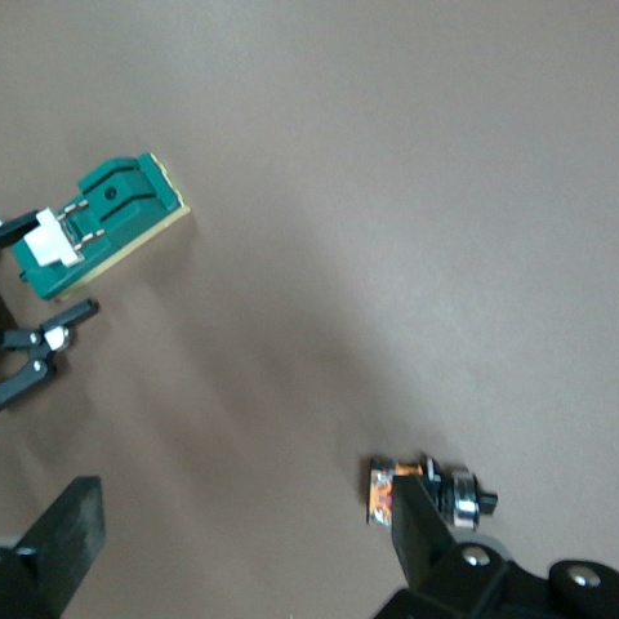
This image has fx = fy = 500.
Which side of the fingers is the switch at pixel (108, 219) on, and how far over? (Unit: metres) 0.095 metres to the left, roughly.
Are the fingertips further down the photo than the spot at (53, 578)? No.
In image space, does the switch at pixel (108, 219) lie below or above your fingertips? In the camera image, the switch at pixel (108, 219) is above the fingertips.
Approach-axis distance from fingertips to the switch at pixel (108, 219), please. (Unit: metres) About 0.166 metres along the axis.
